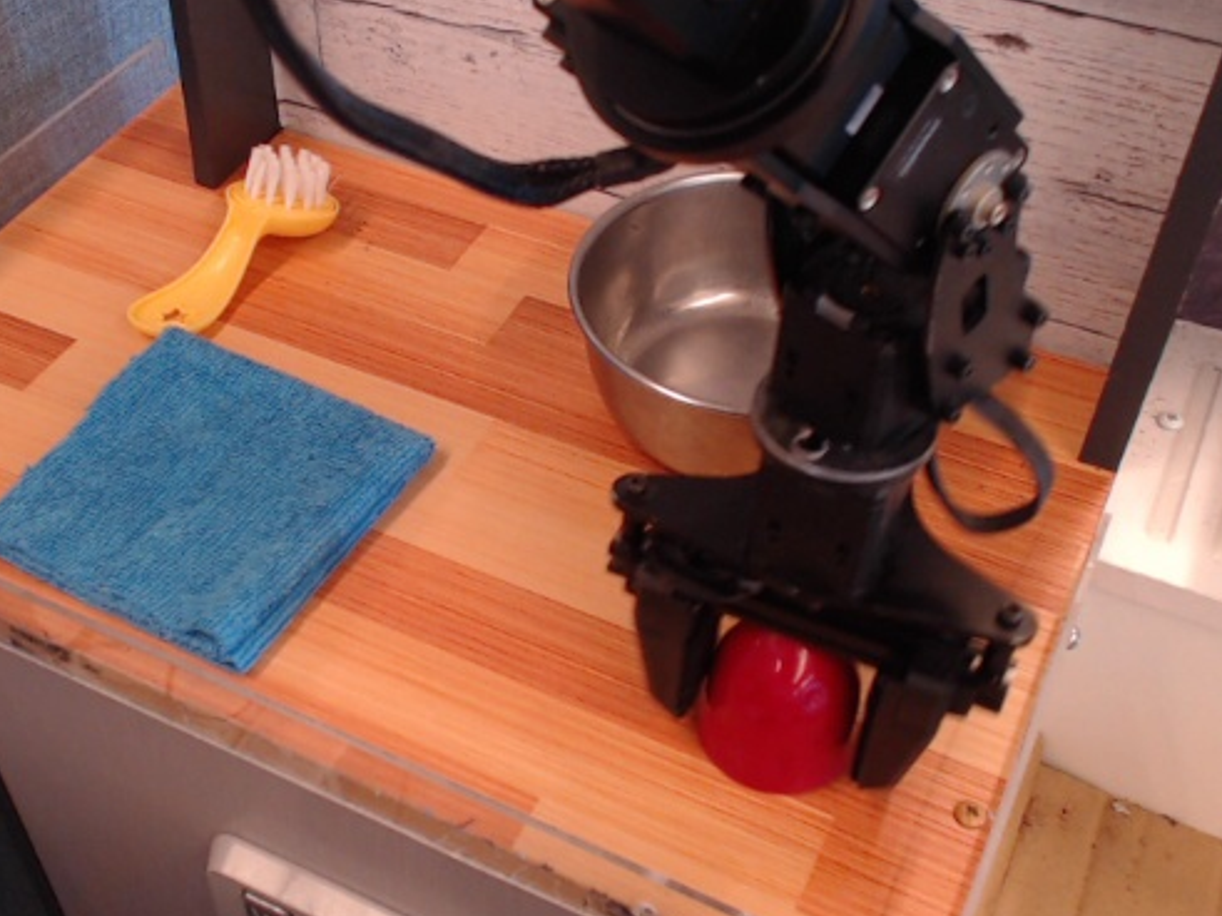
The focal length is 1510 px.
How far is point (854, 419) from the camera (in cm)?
31.2
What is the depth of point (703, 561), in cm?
38.1
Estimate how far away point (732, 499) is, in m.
0.372
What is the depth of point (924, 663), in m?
0.353
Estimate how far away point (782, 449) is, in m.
0.320
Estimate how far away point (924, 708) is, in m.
0.354
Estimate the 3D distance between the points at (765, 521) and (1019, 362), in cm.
6.5
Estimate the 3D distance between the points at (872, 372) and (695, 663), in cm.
12.7
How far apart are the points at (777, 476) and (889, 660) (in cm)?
6.2
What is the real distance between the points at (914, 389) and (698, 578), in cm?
8.7
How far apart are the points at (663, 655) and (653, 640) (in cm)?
0.5
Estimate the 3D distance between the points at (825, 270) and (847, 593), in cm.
8.0
